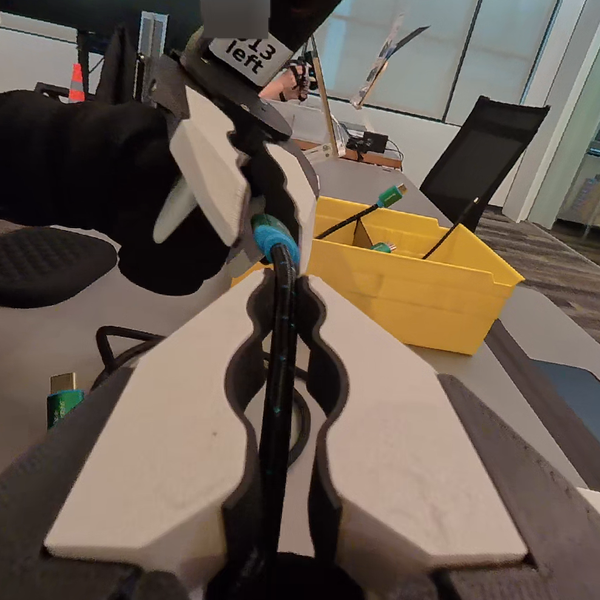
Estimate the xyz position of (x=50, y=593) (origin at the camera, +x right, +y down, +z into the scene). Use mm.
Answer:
(-30, 36, 56)

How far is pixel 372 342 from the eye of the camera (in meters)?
0.10

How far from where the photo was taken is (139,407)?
84mm

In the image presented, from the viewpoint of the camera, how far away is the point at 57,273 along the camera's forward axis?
49.3cm

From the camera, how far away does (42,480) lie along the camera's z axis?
70 millimetres

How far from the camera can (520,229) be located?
4879 mm

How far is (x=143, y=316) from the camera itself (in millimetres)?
488

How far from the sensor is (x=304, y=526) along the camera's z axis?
29.2 cm

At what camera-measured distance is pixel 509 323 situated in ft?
2.22

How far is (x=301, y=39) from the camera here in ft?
0.91
